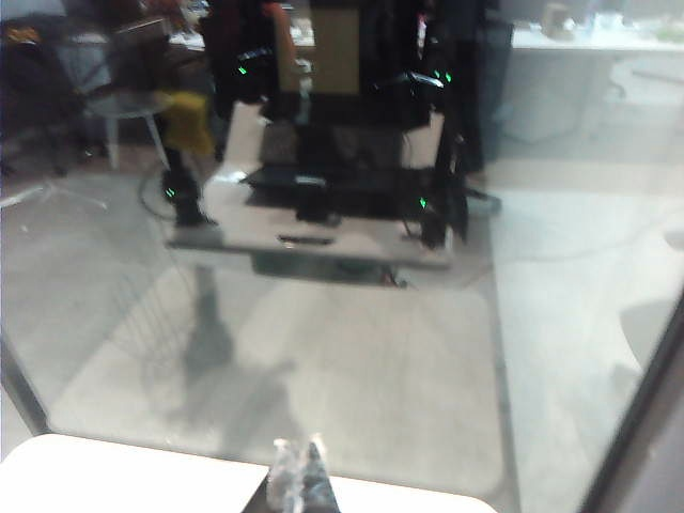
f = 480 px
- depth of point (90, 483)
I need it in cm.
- 69.5 cm.
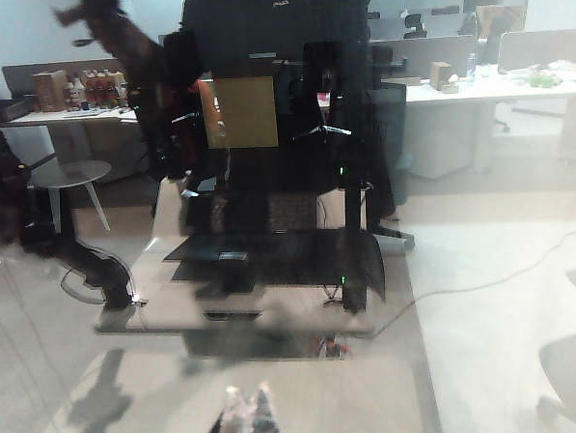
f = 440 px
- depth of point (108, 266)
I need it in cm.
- 109.9 cm.
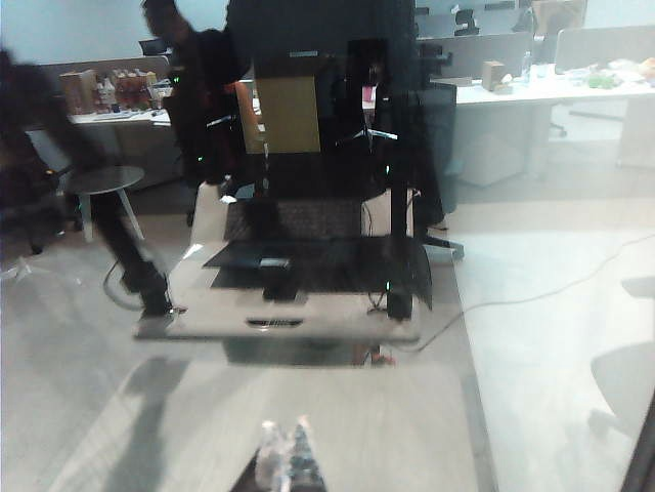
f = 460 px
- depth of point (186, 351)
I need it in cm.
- 111.3 cm.
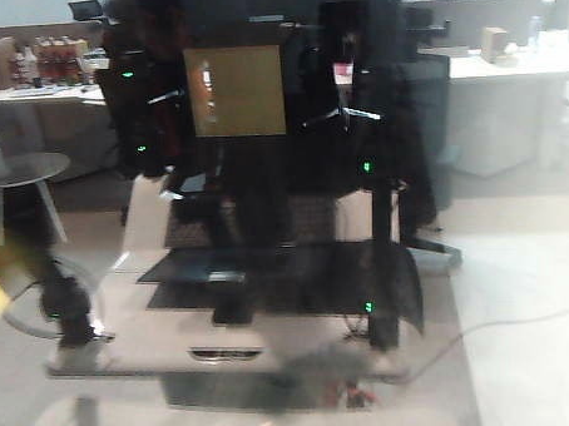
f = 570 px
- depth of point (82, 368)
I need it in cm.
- 111.3 cm.
